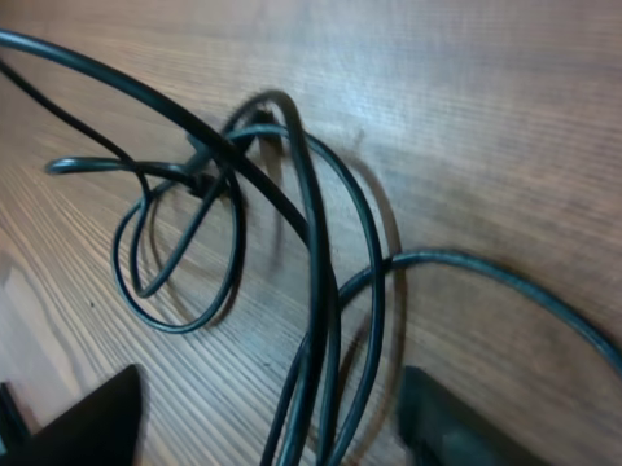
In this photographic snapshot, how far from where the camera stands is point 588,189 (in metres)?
0.154

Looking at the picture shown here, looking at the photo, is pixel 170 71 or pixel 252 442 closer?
pixel 252 442

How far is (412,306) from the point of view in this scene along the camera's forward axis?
0.186 m

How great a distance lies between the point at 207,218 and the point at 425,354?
0.157m

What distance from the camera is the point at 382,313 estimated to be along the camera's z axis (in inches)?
7.32

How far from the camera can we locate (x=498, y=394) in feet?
0.537

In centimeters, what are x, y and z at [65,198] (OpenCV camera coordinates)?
(-24.3, -3.4, 39.5)

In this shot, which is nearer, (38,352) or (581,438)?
(581,438)

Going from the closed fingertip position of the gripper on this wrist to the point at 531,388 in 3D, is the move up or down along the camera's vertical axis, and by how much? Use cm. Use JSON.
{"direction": "down", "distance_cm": 2.2}

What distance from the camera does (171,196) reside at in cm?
29.3

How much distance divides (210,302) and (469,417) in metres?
0.209

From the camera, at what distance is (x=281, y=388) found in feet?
0.726

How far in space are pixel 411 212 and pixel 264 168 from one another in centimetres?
9.3

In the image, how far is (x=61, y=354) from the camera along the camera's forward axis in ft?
1.216

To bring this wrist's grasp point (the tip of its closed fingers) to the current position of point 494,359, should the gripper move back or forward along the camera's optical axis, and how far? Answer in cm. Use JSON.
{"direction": "forward", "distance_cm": 7.1}

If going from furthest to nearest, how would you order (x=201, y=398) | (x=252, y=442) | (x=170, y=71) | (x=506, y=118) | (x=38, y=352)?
1. (x=38, y=352)
2. (x=170, y=71)
3. (x=201, y=398)
4. (x=252, y=442)
5. (x=506, y=118)

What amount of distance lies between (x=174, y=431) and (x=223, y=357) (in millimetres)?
70

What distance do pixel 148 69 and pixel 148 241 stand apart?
0.462 feet

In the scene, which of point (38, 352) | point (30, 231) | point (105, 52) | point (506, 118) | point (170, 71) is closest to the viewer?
point (506, 118)

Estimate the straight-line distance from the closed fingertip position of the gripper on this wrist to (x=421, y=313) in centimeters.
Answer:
10.4

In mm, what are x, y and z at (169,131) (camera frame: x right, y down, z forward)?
(-105, -75, 302)

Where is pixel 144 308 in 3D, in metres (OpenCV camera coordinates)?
(-0.123, 0.056, 0.300)

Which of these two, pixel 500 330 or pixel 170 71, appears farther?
pixel 170 71

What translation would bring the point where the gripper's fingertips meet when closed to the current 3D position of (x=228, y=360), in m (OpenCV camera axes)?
(-0.041, 0.041, 0.152)

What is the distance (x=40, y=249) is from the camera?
0.417 metres

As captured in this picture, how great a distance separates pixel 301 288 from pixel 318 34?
0.139 meters

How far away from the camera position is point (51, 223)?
408mm
